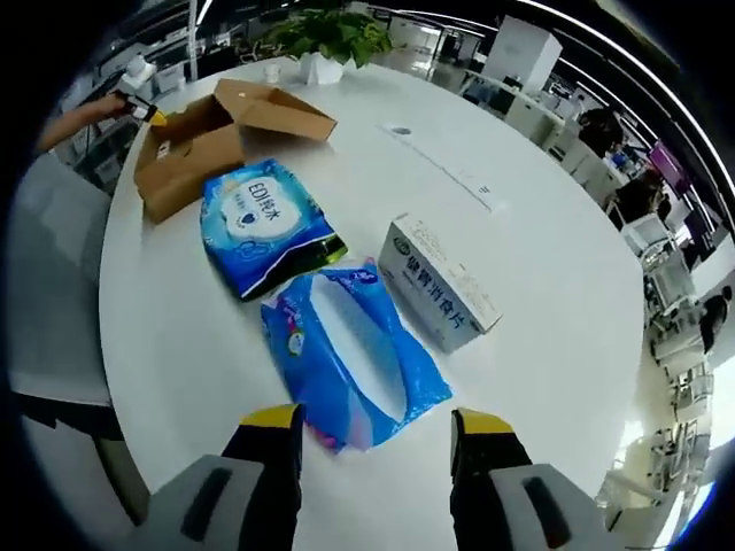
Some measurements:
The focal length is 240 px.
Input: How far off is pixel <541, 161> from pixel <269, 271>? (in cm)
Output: 79.8cm
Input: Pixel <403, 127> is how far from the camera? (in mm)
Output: 419mm
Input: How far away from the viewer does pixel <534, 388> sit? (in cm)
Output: 20.8cm
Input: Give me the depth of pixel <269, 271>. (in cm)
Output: 18.0cm
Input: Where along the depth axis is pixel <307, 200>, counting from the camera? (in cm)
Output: 22.0cm
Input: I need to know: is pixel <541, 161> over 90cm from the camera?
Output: nope
